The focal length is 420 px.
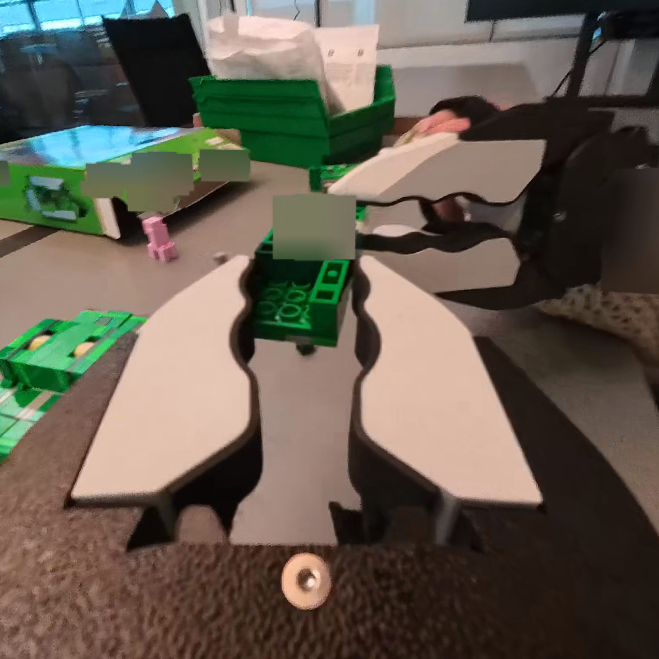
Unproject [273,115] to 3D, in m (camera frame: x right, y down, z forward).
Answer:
(-0.089, -0.334, 0.611)

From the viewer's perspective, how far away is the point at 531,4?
2153 mm

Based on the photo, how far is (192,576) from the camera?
5.2cm

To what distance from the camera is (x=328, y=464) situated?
214 millimetres

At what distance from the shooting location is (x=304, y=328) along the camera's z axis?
0.119 metres

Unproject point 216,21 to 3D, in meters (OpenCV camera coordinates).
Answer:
(-0.170, -0.460, 0.567)

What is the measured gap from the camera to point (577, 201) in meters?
0.189

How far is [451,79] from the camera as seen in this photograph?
1.174 meters

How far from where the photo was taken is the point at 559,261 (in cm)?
20.3

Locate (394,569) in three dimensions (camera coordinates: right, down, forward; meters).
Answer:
(0.008, 0.029, 0.054)

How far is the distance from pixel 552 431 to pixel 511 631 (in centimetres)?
3.6

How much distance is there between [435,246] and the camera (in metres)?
0.185

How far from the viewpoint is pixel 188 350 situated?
88 mm
